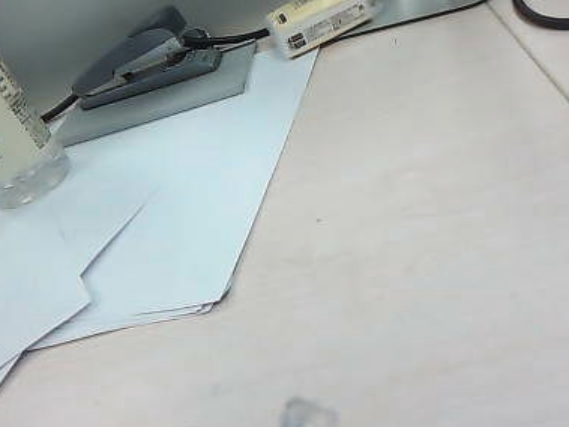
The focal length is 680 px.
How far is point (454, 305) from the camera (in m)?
0.294
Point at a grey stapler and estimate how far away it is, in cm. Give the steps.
Pixel: (150, 60)
Endpoints: (133, 31), (152, 89)
Size in pixels = sqrt((152 - 133)^2 + (89 - 31)^2) = 61 px
Real size: about 5.3 cm
Depth = focal length * real size / size in pixels = 680 * 5.3 / 61 = 59.1 cm
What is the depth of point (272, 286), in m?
0.346
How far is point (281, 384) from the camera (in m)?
0.293
